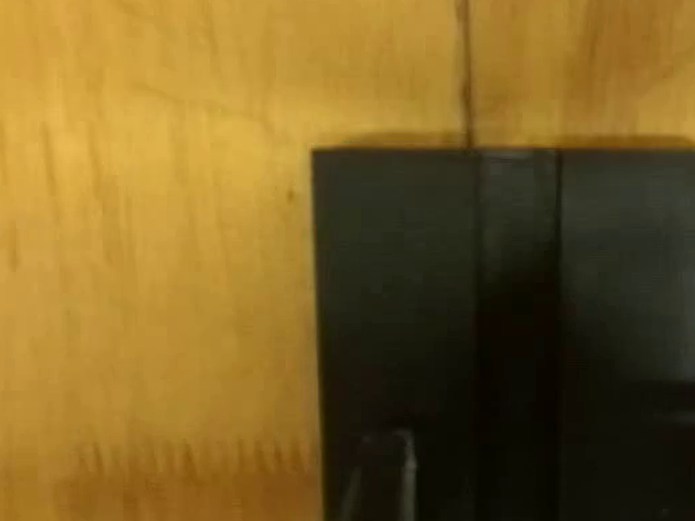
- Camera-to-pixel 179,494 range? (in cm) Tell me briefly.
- Somewhere near 18.2 centimeters.
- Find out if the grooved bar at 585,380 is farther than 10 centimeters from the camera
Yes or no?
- yes
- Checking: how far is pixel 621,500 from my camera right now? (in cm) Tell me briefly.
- Looks like 15.0 centimeters.
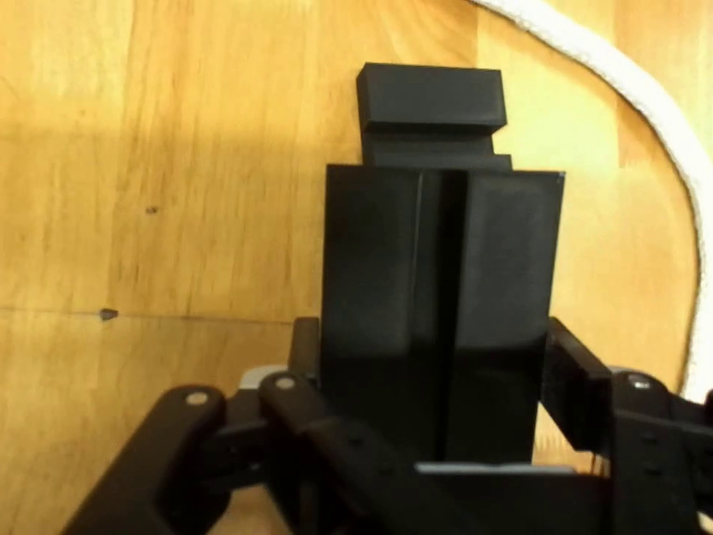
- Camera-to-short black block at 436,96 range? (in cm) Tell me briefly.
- Somewhere near 23.4 centimeters.
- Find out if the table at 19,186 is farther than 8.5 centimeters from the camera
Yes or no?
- yes
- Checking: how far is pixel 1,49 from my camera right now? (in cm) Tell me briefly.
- Looks like 19.8 centimeters.
